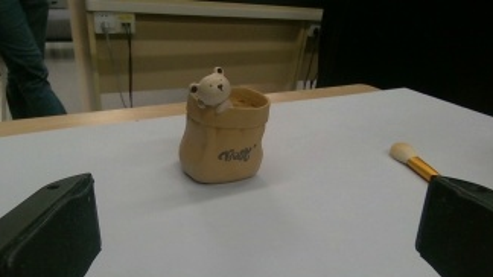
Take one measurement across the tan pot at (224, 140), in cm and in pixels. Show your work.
Real size ≈ 7.2 cm
Edge pixels: (186, 121), (263, 133)
Apparent size = √((263 − 186)² + (133 − 121)²) = 78 px
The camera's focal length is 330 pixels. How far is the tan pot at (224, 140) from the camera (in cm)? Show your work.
Distance = focal length × real size ÷ apparent size = 330 × 7.2 ÷ 78 = 30.5 cm
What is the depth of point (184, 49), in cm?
165.0
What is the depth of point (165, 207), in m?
0.285
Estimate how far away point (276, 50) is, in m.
1.889
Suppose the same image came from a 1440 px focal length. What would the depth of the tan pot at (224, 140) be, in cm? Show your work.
Distance = focal length × real size ÷ apparent size = 1440 × 7.2 ÷ 78 = 132.9 cm
